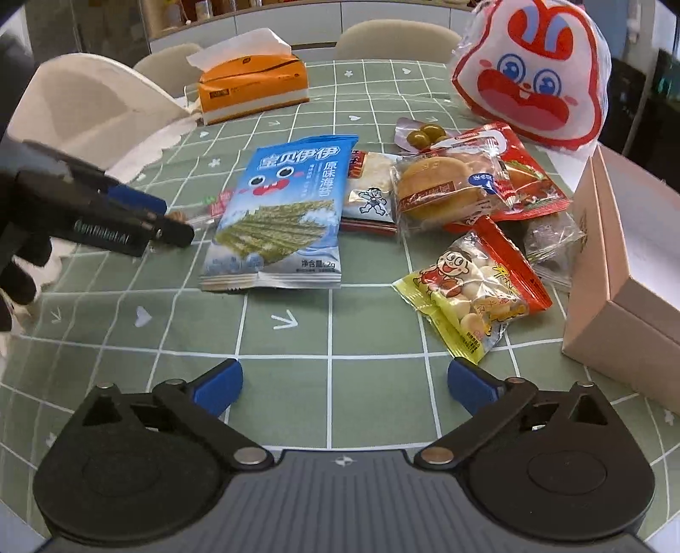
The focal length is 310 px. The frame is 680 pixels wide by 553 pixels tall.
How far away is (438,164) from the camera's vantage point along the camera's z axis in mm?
200

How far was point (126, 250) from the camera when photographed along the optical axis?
133 mm

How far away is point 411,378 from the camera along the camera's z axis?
0.15 meters

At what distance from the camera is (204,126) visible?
1.230 ft

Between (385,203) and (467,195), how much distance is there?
58 mm

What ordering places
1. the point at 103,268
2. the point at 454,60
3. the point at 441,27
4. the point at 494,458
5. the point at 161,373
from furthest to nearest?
the point at 441,27 > the point at 454,60 > the point at 103,268 > the point at 161,373 > the point at 494,458

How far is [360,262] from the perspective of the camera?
199 millimetres

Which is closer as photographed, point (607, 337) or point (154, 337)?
point (607, 337)

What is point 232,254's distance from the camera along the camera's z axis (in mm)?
185

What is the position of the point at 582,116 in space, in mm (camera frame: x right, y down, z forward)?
(288, -206, 259)

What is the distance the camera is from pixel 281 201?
201 millimetres

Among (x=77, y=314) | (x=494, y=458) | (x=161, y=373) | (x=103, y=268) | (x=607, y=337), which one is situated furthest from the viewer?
(x=103, y=268)

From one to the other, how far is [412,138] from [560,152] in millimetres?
207

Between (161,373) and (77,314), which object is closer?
(161,373)

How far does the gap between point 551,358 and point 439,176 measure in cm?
13.4

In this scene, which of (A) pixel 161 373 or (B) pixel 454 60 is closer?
(A) pixel 161 373

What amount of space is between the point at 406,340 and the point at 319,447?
0.230 ft

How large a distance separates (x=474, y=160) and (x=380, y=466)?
21.1 centimetres

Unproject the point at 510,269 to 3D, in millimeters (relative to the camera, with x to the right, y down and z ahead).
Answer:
(100, -10, 172)

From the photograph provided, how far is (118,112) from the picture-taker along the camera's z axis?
13.47 inches

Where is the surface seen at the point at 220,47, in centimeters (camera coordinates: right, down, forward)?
(-17.1, -33.3, 32.3)

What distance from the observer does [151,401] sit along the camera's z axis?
0.247 feet

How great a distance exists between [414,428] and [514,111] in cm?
37.9
